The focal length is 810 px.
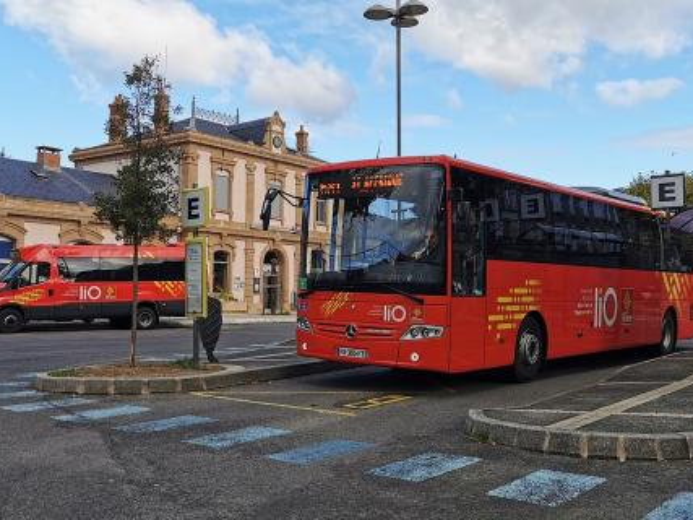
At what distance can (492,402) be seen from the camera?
10.7 m

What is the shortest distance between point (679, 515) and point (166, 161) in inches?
422

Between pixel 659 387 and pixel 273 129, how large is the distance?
42139 mm

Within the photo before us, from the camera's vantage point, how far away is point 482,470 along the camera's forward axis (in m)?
6.63

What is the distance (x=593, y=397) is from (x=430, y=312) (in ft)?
7.64

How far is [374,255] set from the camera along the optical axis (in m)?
11.3

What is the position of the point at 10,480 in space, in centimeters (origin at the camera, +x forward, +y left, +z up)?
(629, 260, -170)

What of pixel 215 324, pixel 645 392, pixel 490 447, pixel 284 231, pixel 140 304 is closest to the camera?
pixel 490 447

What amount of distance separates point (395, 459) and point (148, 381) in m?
5.36

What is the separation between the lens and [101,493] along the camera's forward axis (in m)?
5.90

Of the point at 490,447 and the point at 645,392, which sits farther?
the point at 645,392

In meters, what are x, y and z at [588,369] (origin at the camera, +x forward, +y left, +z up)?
(15.25, -4.56, -2.06)

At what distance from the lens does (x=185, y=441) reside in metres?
7.95

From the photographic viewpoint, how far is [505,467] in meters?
6.75

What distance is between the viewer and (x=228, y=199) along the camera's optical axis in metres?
47.3

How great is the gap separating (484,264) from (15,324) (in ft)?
66.9

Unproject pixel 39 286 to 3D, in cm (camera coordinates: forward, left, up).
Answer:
(2783, 1053, -92)

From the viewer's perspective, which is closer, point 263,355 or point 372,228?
point 372,228

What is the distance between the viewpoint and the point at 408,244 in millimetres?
11068

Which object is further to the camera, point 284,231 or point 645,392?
point 284,231

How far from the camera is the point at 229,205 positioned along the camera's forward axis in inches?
1868

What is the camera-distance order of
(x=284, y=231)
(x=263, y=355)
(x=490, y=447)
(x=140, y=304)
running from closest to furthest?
1. (x=490, y=447)
2. (x=263, y=355)
3. (x=140, y=304)
4. (x=284, y=231)

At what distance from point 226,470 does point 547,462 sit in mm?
2720
